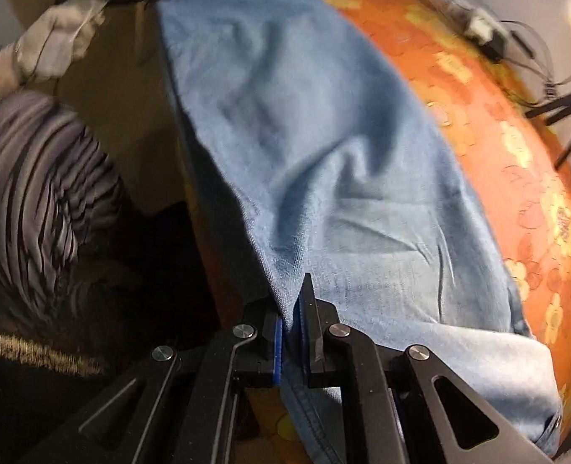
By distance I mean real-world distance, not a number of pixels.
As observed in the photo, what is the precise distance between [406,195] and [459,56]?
336 millimetres

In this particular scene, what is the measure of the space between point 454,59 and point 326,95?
0.282 m

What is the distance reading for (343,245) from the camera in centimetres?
14.8

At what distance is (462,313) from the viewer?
146 millimetres

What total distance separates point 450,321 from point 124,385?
0.592 ft

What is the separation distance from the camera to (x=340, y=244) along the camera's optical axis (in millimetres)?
148

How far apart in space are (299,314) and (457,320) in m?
0.131

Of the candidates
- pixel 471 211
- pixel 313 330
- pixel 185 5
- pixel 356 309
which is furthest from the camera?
pixel 185 5

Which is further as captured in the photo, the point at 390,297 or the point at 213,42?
the point at 213,42

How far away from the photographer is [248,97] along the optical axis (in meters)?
0.174

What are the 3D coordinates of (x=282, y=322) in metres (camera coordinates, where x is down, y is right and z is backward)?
(0.031, -0.001, -0.085)

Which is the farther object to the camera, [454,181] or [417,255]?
[454,181]

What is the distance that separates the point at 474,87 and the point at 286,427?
1.470 feet

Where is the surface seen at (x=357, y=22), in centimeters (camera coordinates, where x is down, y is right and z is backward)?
(-28.5, 10.0, -26.1)

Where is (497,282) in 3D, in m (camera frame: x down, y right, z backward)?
(0.044, 0.166, -0.152)

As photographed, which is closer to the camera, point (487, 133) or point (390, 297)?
point (390, 297)

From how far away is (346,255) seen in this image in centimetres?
14.6

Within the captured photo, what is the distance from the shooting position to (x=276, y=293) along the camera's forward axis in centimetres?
9.2

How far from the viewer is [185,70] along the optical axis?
0.176 m

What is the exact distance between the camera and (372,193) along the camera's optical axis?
16.3cm

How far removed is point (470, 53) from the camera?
288mm

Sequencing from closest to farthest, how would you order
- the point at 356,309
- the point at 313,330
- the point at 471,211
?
the point at 313,330
the point at 356,309
the point at 471,211

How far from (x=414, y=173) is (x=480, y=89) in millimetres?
261
